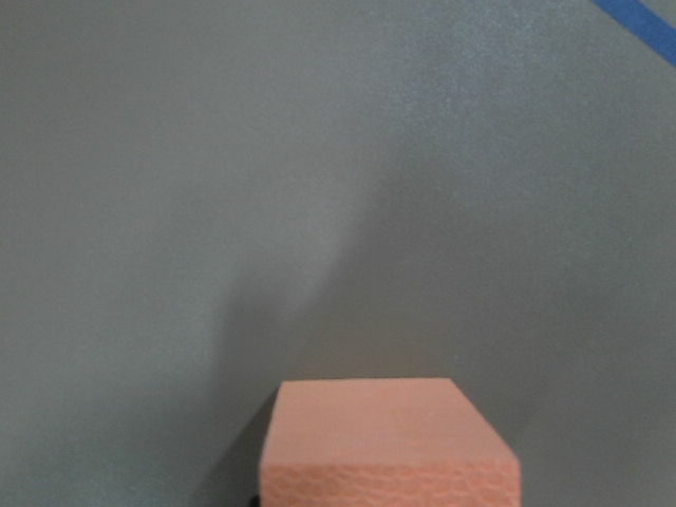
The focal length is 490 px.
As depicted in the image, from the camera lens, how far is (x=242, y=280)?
0.170 m

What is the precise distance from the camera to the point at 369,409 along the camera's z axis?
0.140 meters

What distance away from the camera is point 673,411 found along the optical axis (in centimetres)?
17.5

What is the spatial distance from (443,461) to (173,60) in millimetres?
147

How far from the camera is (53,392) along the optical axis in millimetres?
172

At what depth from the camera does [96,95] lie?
0.539ft

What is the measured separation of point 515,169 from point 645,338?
0.251ft

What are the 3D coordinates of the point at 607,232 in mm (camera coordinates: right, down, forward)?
(94, -7, 170)

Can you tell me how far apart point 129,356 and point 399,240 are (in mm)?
103

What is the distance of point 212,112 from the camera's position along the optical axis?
0.166 meters

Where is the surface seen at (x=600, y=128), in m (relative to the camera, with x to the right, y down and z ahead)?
(0.090, -0.043, 0.168)

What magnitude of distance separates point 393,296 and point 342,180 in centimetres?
4.4

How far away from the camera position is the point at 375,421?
0.425 ft

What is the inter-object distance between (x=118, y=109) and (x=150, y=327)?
0.248 feet

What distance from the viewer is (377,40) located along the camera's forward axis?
165mm

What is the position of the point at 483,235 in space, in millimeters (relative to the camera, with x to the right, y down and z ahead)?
(50, -6, 170)

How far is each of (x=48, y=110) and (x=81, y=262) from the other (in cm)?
5.3

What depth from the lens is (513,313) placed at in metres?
0.172
